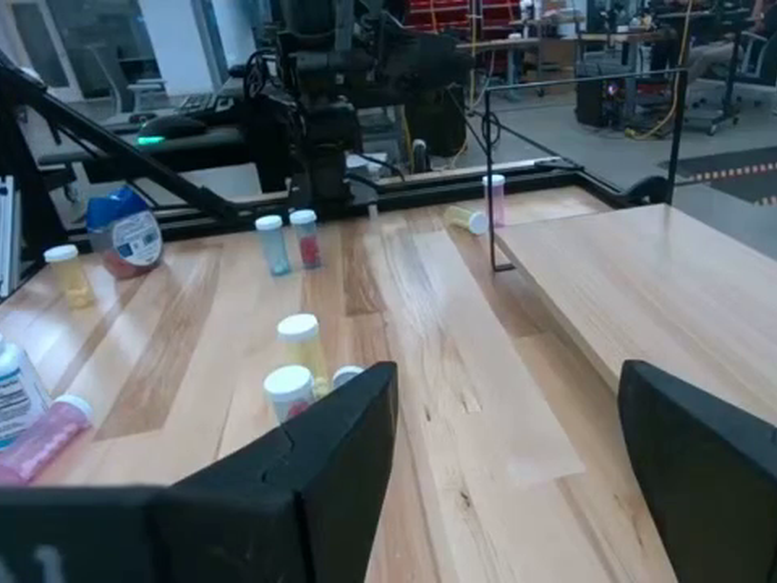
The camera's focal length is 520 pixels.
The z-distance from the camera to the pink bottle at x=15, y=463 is 32.5 centimeters.
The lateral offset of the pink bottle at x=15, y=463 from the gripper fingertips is 29.3 centimeters left.
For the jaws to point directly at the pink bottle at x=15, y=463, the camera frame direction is down.
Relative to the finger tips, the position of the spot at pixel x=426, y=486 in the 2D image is lower.
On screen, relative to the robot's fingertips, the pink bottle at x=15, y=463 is lower.
